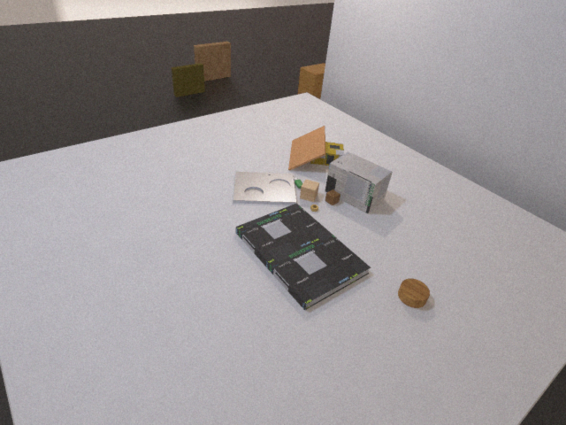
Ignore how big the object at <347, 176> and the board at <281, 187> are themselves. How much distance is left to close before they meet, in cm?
7.4
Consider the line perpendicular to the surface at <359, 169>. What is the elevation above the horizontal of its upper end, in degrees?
90
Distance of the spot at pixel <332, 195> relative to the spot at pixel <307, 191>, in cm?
5.7
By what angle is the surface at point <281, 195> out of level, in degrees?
3
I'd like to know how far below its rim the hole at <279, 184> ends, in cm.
0.4
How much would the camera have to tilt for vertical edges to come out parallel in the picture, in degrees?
38
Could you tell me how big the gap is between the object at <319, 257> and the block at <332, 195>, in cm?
7.8
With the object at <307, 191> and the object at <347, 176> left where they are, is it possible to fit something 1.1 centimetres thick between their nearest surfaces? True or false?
True.
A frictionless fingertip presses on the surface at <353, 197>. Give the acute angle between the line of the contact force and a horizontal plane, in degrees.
0
